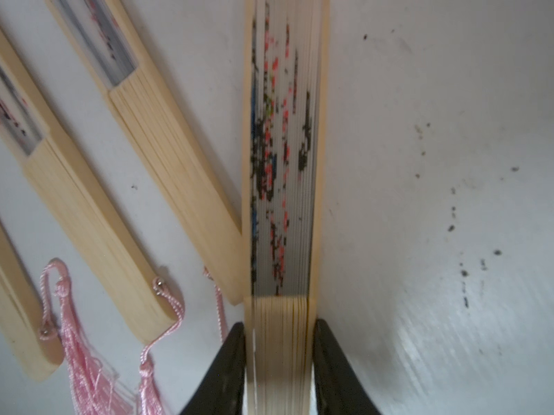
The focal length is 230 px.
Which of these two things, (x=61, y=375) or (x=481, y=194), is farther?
(x=61, y=375)

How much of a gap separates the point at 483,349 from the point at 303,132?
3.85 inches

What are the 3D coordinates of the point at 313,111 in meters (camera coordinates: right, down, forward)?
(0.013, -0.032, 0.083)

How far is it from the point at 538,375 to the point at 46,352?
0.222 meters

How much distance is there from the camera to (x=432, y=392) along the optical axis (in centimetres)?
9.0

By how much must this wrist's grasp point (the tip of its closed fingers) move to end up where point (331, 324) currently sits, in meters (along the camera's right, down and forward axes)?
(0.023, -0.005, 0.000)

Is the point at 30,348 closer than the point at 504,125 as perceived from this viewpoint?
No

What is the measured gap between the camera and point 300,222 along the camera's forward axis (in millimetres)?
87

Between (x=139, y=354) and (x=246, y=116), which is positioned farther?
(x=139, y=354)

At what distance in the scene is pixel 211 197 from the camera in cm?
9.6

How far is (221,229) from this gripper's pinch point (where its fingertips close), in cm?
4.7

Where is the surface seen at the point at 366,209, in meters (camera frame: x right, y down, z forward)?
(0.034, 0.001, 0.090)

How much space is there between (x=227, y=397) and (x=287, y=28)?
0.111 metres

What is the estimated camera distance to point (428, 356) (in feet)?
0.294

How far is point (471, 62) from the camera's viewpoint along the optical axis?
0.262 ft

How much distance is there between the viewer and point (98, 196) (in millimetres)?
110

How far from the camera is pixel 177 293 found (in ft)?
0.363

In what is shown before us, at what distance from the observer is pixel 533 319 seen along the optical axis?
0.082 metres

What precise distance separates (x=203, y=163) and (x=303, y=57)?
5.3cm

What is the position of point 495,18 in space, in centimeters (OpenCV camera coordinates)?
(7.3, -5.9, 7.8)

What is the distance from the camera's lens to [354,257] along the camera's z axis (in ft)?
0.303

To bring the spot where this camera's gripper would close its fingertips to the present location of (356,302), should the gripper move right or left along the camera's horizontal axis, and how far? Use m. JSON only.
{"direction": "right", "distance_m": 0.032}

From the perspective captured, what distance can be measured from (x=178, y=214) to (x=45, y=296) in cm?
10.0

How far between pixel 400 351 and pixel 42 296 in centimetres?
18.3

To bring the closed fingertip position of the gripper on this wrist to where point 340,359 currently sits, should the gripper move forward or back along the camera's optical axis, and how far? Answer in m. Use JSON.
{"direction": "back", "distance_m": 0.020}
